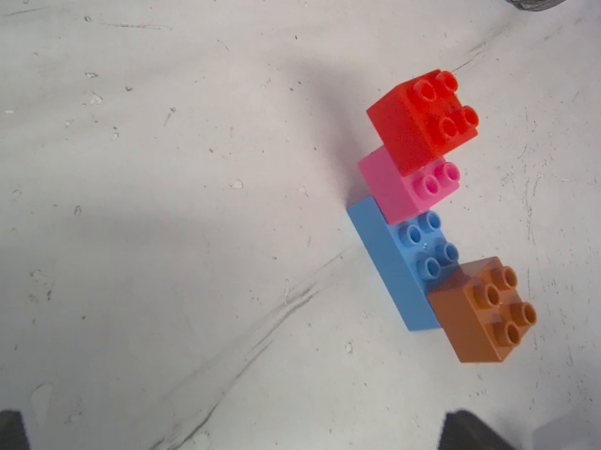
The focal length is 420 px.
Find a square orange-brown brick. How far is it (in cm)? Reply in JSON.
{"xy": [485, 318], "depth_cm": 17.5}
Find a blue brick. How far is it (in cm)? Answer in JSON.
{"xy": [414, 255], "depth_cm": 19.5}
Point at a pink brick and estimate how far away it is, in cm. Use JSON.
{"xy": [406, 195], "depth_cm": 18.0}
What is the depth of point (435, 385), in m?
0.201
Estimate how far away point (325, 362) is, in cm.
18.1
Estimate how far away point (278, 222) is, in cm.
19.3
